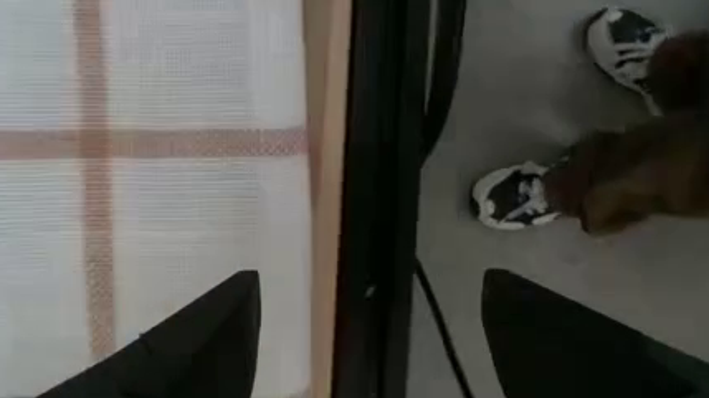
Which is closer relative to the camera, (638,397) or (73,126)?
(638,397)

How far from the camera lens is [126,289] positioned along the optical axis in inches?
4.80

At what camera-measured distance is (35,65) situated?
0.12m

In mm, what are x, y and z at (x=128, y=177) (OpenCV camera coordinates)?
(-52, -5, 120)

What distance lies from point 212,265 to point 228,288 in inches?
1.29

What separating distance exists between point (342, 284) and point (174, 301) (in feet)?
0.13

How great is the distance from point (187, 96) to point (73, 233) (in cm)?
4.1

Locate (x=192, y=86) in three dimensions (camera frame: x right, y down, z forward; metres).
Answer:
(-0.037, -0.026, 0.121)

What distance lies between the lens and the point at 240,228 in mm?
125

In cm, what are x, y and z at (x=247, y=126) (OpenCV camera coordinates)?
(-2.5, -1.7, 12.3)

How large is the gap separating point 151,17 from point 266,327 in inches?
3.01

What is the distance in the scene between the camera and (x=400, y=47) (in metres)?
0.13

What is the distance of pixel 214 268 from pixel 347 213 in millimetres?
34

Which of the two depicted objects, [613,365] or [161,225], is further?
[161,225]

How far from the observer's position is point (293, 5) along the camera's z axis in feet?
0.40

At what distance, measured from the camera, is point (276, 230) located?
12.5 centimetres

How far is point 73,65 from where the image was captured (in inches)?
4.58

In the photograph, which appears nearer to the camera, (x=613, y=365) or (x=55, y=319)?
(x=613, y=365)

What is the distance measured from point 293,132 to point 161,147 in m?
0.03

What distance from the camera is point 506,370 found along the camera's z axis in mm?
96

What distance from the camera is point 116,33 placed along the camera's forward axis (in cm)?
11.8
